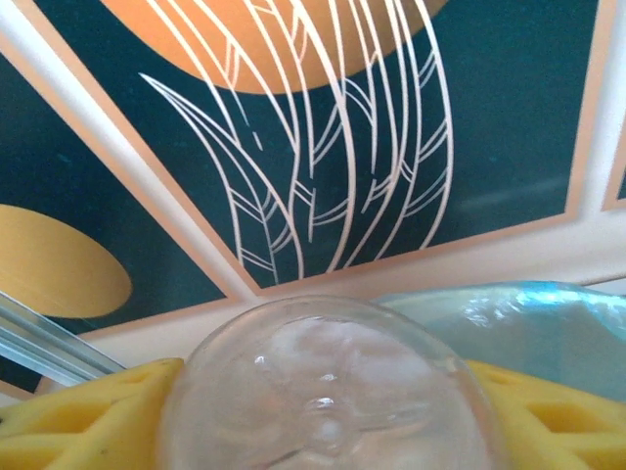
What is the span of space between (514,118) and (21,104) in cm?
34.8

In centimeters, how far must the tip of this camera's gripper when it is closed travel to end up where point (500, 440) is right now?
4.1

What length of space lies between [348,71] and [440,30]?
61 millimetres

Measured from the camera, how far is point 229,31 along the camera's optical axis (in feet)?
0.765

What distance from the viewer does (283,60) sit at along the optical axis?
24.7cm

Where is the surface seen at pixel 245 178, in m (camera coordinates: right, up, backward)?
(-0.053, 0.048, -0.315)

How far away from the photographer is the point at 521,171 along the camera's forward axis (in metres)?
0.318

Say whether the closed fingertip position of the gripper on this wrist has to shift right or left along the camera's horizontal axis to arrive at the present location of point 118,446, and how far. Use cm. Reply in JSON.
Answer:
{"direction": "left", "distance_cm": 3.4}

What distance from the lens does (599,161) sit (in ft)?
1.023

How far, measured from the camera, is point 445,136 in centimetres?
29.1

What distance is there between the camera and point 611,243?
0.384 meters

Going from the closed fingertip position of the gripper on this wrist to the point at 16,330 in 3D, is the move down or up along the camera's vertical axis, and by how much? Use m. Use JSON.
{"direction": "down", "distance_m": 0.070}

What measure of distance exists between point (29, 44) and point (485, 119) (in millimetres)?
306

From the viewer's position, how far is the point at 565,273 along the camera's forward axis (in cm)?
41.7

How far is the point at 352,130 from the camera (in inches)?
11.25

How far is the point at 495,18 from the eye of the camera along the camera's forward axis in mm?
232

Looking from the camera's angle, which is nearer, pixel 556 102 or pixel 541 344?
pixel 541 344

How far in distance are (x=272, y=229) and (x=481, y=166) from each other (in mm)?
187

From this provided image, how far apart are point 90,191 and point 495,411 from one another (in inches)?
13.28

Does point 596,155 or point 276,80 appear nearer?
point 276,80

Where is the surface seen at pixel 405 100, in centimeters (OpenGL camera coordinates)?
(6.6, 9.5, -26.9)

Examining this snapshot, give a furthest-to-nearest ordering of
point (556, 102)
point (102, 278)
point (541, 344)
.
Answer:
1. point (102, 278)
2. point (556, 102)
3. point (541, 344)

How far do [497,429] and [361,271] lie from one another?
1.109 ft

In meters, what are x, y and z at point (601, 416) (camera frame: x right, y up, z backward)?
(0.049, -0.030, -0.065)

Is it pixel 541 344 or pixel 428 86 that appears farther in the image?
pixel 428 86

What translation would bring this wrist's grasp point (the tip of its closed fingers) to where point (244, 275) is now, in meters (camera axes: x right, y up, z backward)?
(-0.072, -0.006, -0.313)

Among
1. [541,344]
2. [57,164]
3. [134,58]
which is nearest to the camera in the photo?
[541,344]
